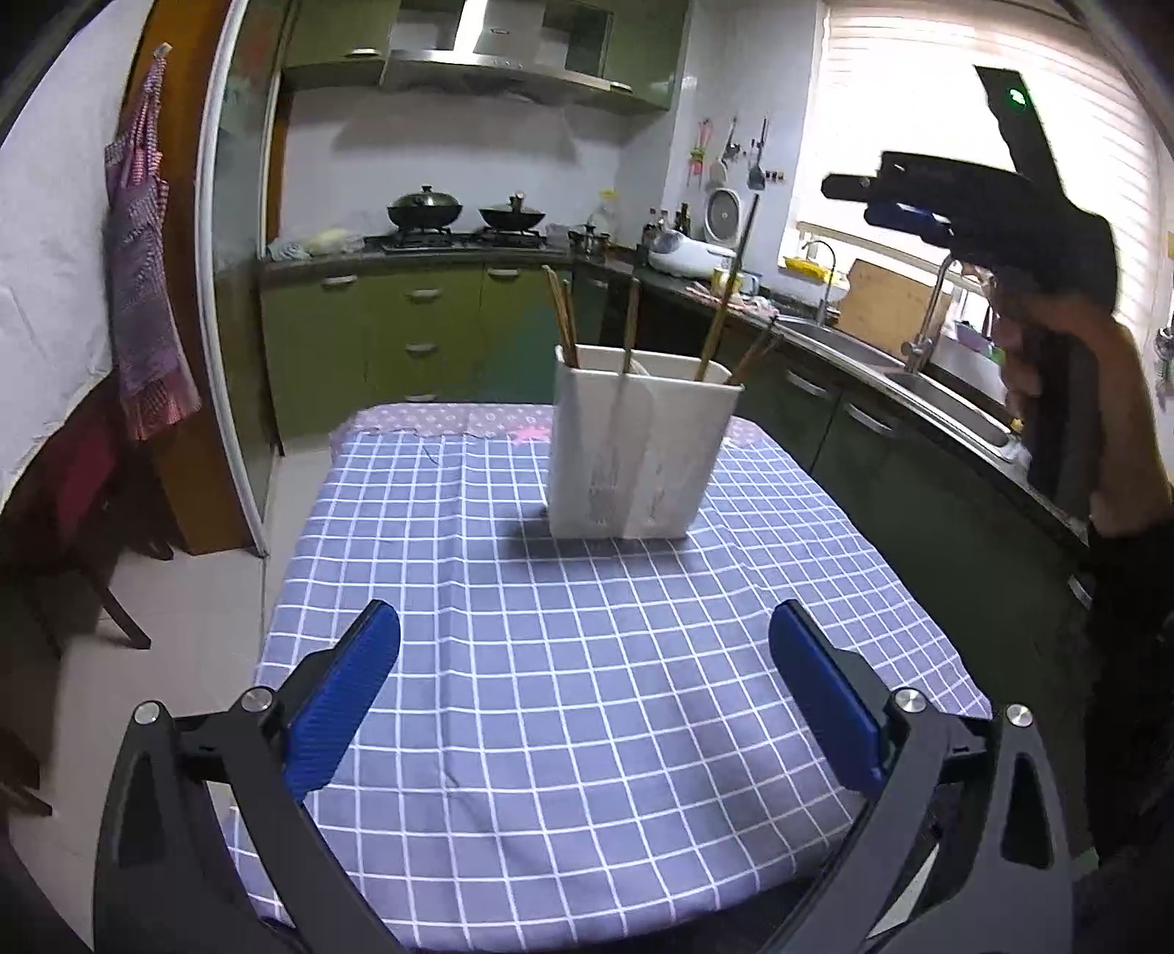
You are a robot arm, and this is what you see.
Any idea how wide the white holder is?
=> 13.9 cm
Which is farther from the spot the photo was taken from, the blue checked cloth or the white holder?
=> the white holder
